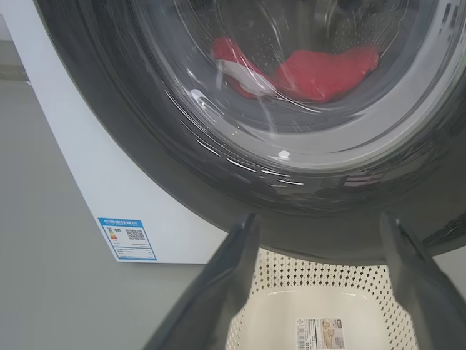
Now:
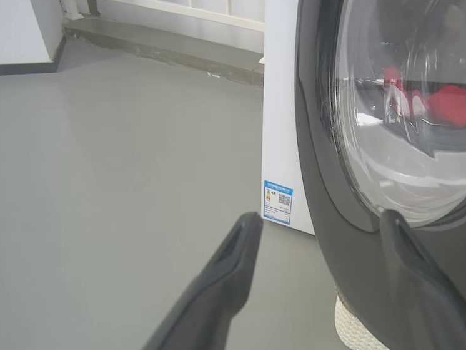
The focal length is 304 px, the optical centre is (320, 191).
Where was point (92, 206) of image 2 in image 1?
out of view
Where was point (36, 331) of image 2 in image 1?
out of view
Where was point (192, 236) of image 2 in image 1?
[26, 308]
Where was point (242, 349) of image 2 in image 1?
out of view
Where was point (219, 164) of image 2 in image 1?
[58, 198]
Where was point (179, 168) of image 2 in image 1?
out of view
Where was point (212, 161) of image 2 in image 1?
[47, 196]
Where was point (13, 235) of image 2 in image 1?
out of view
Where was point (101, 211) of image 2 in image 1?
out of view
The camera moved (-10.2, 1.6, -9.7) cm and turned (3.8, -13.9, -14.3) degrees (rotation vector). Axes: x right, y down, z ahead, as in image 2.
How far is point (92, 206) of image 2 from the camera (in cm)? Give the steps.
In image 1: out of view, so can't triangulate
Estimated depth ≈ 64.2 cm
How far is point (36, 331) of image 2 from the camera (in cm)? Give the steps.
In image 1: out of view, so can't triangulate
Estimated depth ≈ 44.3 cm
